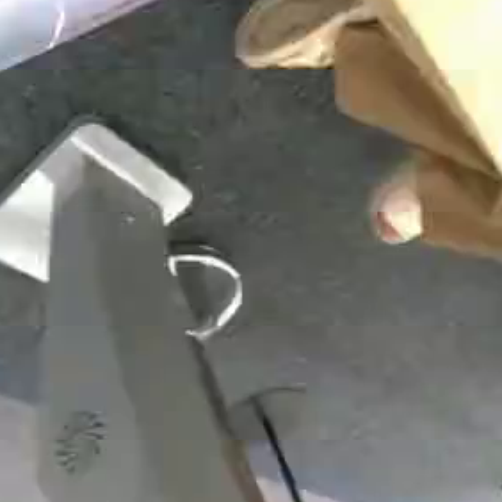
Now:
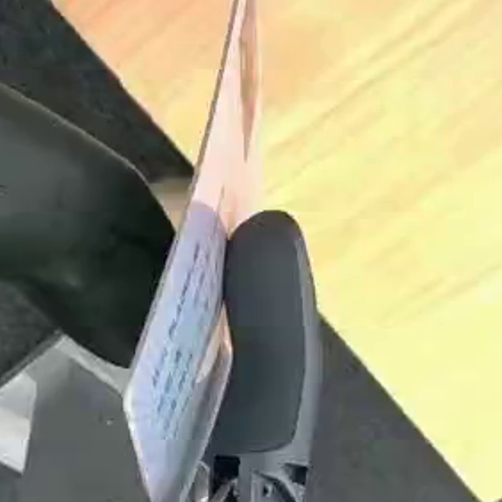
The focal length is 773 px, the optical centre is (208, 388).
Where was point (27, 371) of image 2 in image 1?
[42, 170]
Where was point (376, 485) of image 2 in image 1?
[403, 286]
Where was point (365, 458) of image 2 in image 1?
[392, 257]
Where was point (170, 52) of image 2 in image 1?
out of view
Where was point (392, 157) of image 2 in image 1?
out of view
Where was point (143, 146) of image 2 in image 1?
out of view
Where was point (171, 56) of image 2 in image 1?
out of view
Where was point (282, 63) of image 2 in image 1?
out of view
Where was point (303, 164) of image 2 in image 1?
out of view
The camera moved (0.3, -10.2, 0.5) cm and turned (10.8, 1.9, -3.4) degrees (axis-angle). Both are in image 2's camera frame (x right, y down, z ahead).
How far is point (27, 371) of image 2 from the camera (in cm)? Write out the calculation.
In image 1: (42, 170)
Lens distortion: small
Corrected for the turn = (42, 170) rotated by (-10.8, -1.9, 3.4) degrees = (30, 310)
Disparity in y = 310 − 371 = -61 px
Pixels from centre = 310 − 388 = -78 px
Depth = (focal length × move down − pixels from centre × move ahead) / disparity = (773 × (-10.2) − (-78) × 0.5) / (-61) = (-7884.6 − (-39)) / (-61) = -7845.6 / (-61) = 128.6 cm
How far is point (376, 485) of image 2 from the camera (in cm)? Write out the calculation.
In image 1: (403, 286)
Lens distortion: small
Corrected for the turn = (403, 286) rotated by (-10.8, -1.9, 3.4) degrees = (376, 443)
Disparity in y = 443 − 485 = -42 px
Pixels from centre = 443 − 388 = 55 px
Depth = (focal length × move down − pixels from centre × move ahead) / disparity = (773 × (-10.2) − 55 × 0.5) / (-42) = (-7884.6 − 27.5) / (-42) = -7912.1 / (-42) = 188.4 cm
